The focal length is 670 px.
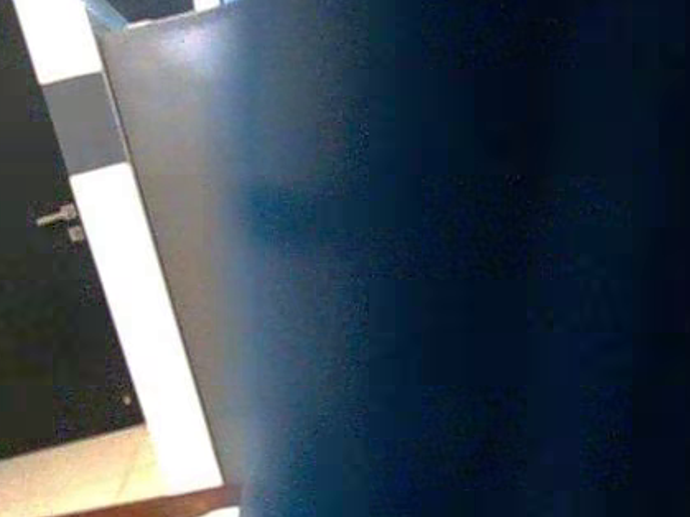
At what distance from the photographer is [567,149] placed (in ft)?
0.263

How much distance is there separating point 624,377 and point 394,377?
0.029 m

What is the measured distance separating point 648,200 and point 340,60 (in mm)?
42

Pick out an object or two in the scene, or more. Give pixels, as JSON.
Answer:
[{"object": "lever handle", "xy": [66, 214]}]

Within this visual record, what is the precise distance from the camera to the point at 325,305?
3.84 inches

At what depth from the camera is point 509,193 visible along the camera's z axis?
83mm

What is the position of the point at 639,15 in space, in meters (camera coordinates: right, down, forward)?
(0.032, -0.026, 0.073)

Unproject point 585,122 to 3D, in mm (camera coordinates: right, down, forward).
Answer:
(28, -16, 79)

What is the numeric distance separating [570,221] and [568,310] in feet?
0.037

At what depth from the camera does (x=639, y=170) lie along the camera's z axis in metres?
0.081

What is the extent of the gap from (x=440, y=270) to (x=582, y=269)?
0.017 m

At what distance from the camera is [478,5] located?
7.8 centimetres

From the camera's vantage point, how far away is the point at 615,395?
0.286 feet

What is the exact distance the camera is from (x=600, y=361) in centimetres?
8.6

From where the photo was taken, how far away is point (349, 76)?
0.086 meters
